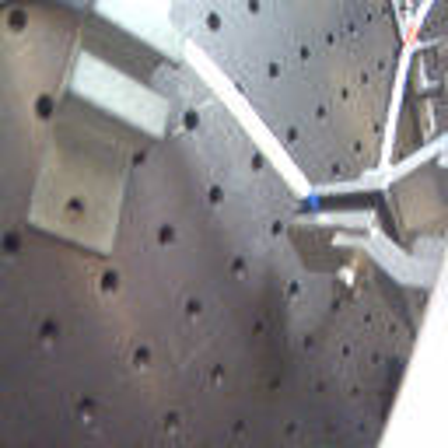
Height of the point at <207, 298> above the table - 0.0 centimeters
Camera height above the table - 12.1 centimeters
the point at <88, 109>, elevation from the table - 2.3 centimeters
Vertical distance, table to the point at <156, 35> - 2.8 centimeters
